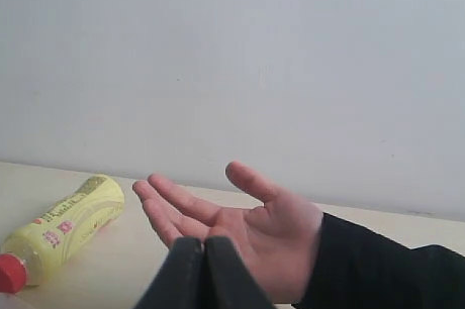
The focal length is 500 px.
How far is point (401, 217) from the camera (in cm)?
68.8
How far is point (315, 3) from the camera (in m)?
0.63
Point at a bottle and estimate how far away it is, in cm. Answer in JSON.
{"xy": [37, 247], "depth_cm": 51.6}
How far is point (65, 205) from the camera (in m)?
0.58
